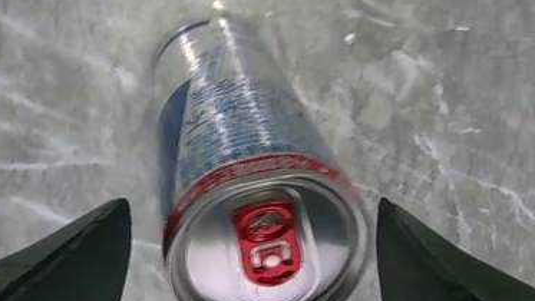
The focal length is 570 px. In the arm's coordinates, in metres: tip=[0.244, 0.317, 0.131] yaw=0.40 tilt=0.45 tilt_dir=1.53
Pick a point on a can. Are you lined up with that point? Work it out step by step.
Can: at (267, 231)
Where the gripper would land: (249, 213)
Offset right in the image ≈ 0.002 m
Offset up in the image ≈ 0.005 m (measured in the arm's xy plane; from this camera angle, the point appears below the landing spot)
Image right, in the arm's axes = (cos(yaw), sin(yaw)) = (cos(0.40), sin(0.40)) = (0.921, 0.389)
Image up, in the arm's axes = (-sin(yaw), cos(yaw)) = (-0.389, 0.921)
Move = offset right × image right + offset up × image up = 0.002 × (0.921, 0.389) + 0.005 × (-0.389, 0.921) = (0.000, 0.005) m
Goal = tip + move = (0.244, 0.317) + (0.000, 0.005) = (0.244, 0.322) m
Distance to move = √(0.000² + 0.005²) = 0.005 m
Lined up (within 0.02 m)? 0.005 < 0.02, so yes
